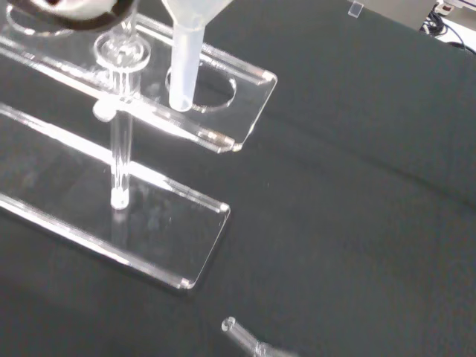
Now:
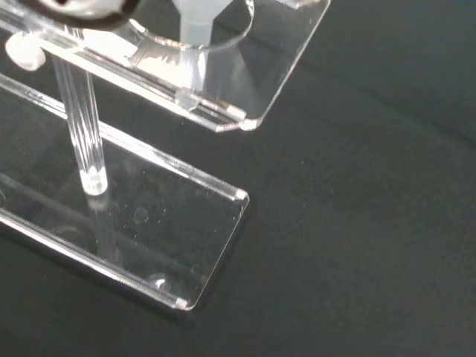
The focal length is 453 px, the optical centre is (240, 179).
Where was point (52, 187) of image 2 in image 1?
[87, 204]
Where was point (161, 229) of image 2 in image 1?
[167, 233]
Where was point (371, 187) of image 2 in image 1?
[319, 202]
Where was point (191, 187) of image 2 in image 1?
[187, 202]
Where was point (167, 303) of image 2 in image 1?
[174, 285]
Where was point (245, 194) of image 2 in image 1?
[227, 207]
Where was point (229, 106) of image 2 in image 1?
[225, 137]
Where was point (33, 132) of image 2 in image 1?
[70, 165]
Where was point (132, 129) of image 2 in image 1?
[142, 163]
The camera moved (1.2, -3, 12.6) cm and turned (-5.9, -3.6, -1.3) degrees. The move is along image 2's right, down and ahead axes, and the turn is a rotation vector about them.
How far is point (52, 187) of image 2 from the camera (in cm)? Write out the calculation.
Match in image 1: (87, 204)
Lens distortion: small
Without the rotation = (87, 204) rotated by (5.9, 3.6, 1.3) degrees = (118, 154)
Disparity in x = 118 - 52 = 66 px
Pixels from centre = 118 - 240 = -122 px
Depth = (focal length * move right - pixels from centre * move ahead) / disparity = (453 * 1.2 - (-122) * 12.6) / 66 = (543.6 - (-1537.2)) / 66 = 2080.8 / 66 = 31.5 cm
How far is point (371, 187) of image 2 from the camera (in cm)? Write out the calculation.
Match in image 1: (319, 202)
Lens distortion: small
Without the rotation = (319, 202) rotated by (5.9, 3.6, 1.3) degrees = (349, 157)
Disparity in y = 157 - 187 = -30 px
Pixels from centre = 157 - 179 = -22 px
Depth = (focal length * move down - pixels from centre * move ahead) / disparity = (453 * (-3) - (-22) * 12.6) / (-30) = (-1359 - (-277.2)) / (-30) = -1081.8 / (-30) = 36.1 cm
